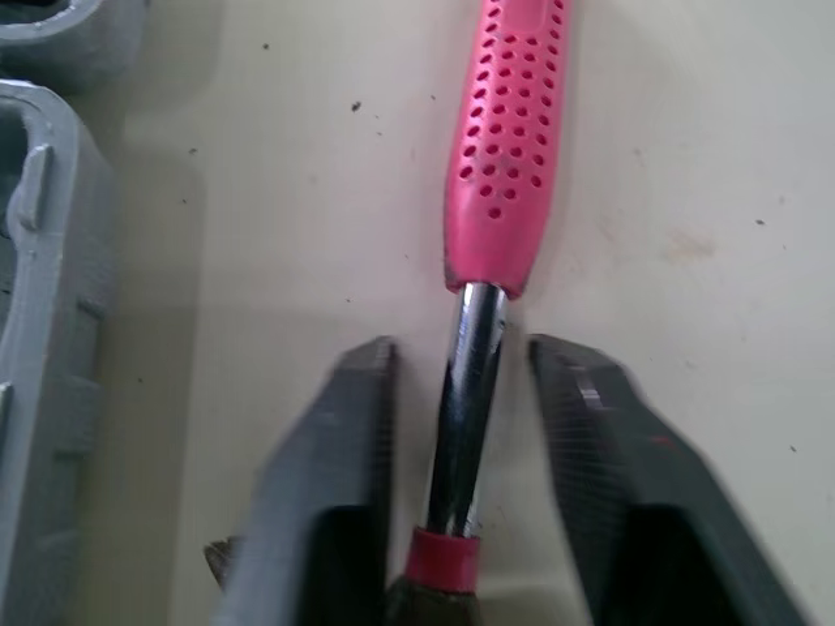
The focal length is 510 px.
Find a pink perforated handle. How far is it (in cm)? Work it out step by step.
Pixel: (502, 163)
Opposite edges: (455, 139), (556, 150)
Span in pixels = √((556 − 455)² + (150 − 139)²) = 102 px
Physical span ≈ 2.0 cm
Depth = focal length × physical span / span in pixels = 510 × 2.0 / 102 = 10.0 cm
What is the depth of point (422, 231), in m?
0.111
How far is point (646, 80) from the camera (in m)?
0.123
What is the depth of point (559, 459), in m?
0.082
